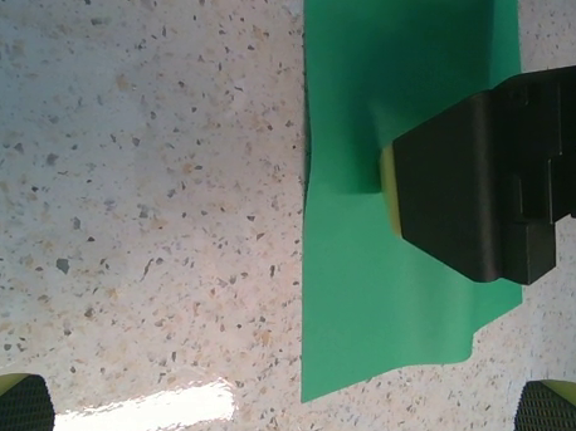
With respect to the gripper tips, the lateral displacement of the green paper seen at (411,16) is 5.6 centimetres to the right.
The camera's distance to the green paper comes out to 21.7 centimetres.
To point straight at the green paper, the robot's hand shifts in its camera picture up.
